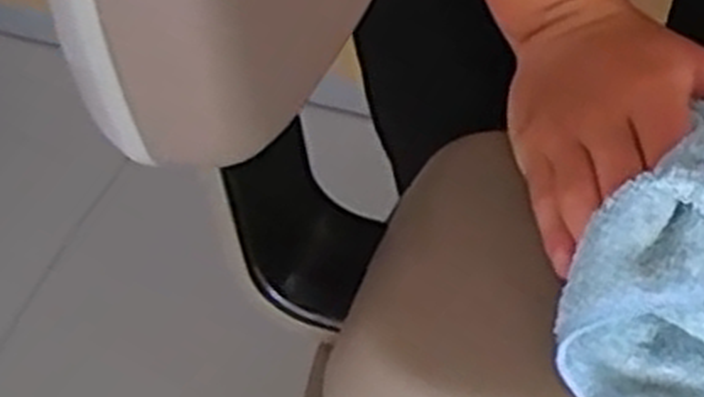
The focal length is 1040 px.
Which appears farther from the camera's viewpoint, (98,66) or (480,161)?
(480,161)

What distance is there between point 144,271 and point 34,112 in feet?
1.552

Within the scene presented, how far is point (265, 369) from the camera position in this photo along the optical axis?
4.451ft

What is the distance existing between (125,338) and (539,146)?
0.913m

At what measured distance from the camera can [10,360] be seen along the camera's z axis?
1.165 m

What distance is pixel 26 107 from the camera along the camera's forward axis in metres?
1.594

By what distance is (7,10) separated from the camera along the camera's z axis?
152.1 cm

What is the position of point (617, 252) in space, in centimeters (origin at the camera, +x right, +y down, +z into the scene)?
(8.2, 1.7, 31.8)

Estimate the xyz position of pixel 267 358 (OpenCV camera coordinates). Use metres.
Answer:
(-0.104, 0.203, 1.362)

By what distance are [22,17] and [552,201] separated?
1295mm

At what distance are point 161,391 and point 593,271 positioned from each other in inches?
40.09

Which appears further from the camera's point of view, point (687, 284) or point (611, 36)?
point (611, 36)

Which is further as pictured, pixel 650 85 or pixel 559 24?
pixel 559 24

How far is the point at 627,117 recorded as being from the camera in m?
0.384

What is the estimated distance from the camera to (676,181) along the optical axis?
1.046ft

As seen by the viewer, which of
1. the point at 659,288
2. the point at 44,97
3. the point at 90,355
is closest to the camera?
the point at 659,288

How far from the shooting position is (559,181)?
388 millimetres

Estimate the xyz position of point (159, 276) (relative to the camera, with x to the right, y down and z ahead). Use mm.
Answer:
(-220, 89, 1254)

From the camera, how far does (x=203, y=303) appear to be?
1.289 meters

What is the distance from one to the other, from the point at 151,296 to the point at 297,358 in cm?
23.6

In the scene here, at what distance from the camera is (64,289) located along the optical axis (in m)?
1.195

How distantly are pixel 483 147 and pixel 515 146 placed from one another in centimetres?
1.7

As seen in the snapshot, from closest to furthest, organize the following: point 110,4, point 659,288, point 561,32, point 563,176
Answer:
point 110,4 → point 659,288 → point 563,176 → point 561,32
